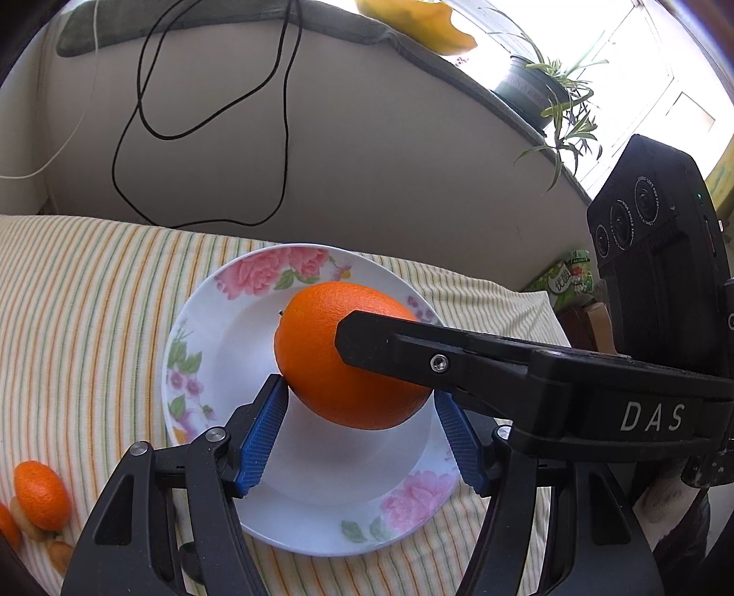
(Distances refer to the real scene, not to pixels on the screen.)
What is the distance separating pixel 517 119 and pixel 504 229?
0.860 feet

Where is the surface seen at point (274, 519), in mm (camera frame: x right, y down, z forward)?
(-38, 93, 94)

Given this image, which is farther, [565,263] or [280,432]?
[565,263]

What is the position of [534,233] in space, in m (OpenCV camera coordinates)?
(0.407, -0.173, 0.562)

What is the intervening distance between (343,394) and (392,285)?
0.366 feet

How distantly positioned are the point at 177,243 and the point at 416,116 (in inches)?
12.56

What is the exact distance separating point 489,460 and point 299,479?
100 millimetres

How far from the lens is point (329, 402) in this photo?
0.356ft

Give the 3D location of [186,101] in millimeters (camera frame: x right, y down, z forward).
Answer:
(-201, -236, 213)

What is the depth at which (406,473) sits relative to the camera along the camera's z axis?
0.141 m

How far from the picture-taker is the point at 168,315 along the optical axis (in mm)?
144

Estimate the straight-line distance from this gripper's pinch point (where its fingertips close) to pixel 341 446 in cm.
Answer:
5.1

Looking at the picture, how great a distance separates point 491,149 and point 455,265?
11.90 inches

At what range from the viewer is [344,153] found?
0.342 meters

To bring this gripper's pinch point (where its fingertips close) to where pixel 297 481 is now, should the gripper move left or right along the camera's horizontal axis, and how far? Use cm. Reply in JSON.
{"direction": "left", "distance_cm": 3.3}

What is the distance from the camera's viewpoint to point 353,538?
101 millimetres

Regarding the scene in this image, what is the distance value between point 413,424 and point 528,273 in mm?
733

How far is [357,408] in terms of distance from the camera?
0.351 ft

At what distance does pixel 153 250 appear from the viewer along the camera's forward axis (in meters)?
0.158

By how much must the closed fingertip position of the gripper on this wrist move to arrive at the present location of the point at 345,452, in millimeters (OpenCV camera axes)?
(-9, 49, 17)

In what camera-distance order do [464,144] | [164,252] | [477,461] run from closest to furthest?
[477,461], [164,252], [464,144]

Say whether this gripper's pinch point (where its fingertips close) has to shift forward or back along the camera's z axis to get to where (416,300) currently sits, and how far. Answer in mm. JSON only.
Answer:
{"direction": "forward", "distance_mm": 71}

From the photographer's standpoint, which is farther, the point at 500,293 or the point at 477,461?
the point at 500,293

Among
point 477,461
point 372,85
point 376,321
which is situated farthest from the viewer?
point 372,85

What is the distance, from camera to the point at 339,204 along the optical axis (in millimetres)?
416

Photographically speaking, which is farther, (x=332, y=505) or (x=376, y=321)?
(x=332, y=505)

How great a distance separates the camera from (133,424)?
0.103 metres
